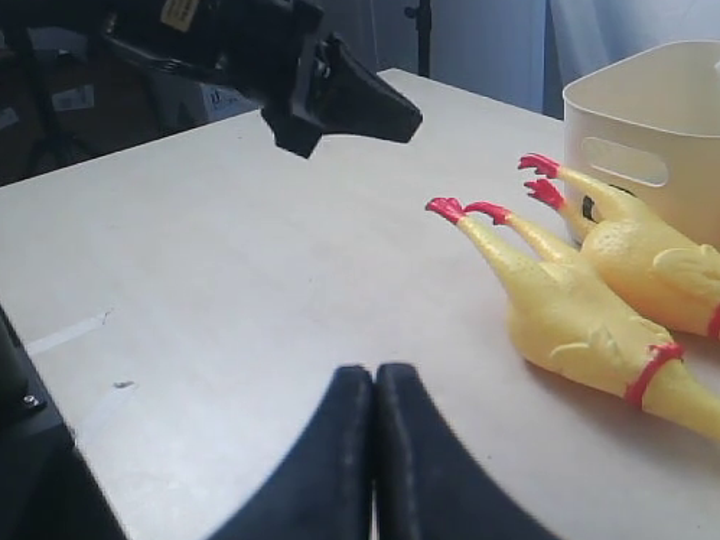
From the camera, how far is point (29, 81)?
1.661m

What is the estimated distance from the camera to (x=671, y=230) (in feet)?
1.771

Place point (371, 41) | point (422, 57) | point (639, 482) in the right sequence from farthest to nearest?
point (371, 41) → point (422, 57) → point (639, 482)

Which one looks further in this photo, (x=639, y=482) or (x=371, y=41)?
(x=371, y=41)

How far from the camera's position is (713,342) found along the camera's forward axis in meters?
0.549

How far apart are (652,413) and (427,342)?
179 millimetres

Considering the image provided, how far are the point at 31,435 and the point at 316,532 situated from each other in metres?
0.503

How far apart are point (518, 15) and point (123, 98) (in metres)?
1.155

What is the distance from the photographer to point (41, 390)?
555mm

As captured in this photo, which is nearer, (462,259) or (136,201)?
(462,259)

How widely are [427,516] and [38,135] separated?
77.29 inches

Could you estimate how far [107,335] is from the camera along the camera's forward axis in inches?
24.79

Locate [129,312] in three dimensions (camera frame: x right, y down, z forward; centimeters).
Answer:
(-20.9, 3.8, 65.6)

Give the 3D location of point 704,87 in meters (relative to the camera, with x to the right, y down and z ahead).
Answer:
(0.363, -0.192, 0.737)

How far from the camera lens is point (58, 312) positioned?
0.667 metres

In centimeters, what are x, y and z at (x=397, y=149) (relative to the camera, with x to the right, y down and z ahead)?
(4.8, -15.6, 90.8)

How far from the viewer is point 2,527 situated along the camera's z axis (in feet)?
1.487

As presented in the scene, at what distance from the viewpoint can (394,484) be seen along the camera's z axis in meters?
0.084

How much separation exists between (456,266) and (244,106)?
4.305 feet

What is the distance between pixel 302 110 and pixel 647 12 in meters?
0.810

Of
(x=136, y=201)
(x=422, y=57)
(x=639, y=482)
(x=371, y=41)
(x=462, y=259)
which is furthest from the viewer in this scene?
(x=371, y=41)

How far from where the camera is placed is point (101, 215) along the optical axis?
2.711 ft

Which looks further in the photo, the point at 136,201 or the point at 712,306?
the point at 136,201
